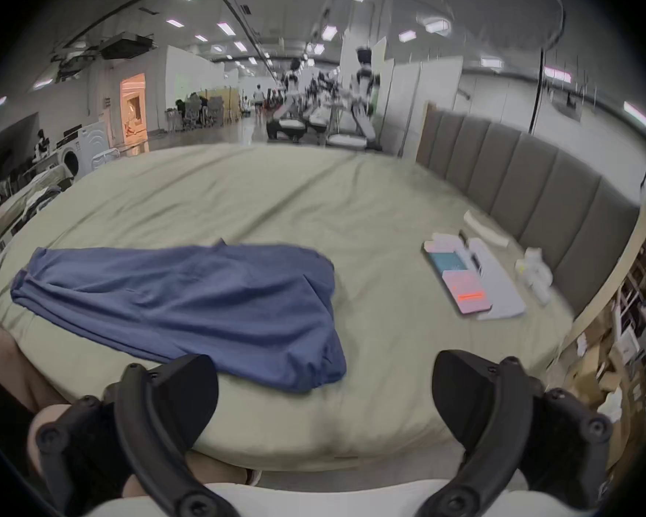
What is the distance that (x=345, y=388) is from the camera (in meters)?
0.172

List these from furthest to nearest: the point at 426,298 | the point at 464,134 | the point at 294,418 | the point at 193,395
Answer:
the point at 464,134
the point at 426,298
the point at 294,418
the point at 193,395

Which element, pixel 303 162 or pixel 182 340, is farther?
pixel 303 162

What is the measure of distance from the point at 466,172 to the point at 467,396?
934 millimetres

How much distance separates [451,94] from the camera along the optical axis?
67.76 inches

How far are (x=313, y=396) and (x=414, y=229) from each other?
38.0 centimetres

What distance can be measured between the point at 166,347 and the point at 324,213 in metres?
0.352

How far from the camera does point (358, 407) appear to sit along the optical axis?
0.521 feet

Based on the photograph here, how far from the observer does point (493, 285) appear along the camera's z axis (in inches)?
12.06

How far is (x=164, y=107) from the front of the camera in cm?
422.8

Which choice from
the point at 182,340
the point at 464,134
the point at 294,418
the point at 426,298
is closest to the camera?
the point at 294,418

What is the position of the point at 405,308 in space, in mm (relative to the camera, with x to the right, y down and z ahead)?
(108, 66, 258)

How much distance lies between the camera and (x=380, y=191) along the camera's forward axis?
56.5 centimetres

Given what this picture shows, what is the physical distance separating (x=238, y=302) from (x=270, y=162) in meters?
0.597

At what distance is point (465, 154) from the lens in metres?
0.684

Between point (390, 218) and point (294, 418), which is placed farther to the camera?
point (390, 218)

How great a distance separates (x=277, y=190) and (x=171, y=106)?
7874 millimetres

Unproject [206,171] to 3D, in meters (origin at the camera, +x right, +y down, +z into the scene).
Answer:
(-0.366, -0.273, 0.556)

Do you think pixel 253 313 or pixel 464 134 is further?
pixel 464 134

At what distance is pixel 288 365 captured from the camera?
0.172 m

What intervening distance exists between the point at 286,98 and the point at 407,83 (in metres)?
2.177

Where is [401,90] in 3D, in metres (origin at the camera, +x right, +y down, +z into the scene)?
(1.412, -3.000, 2.788)

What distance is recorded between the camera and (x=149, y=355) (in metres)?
0.153
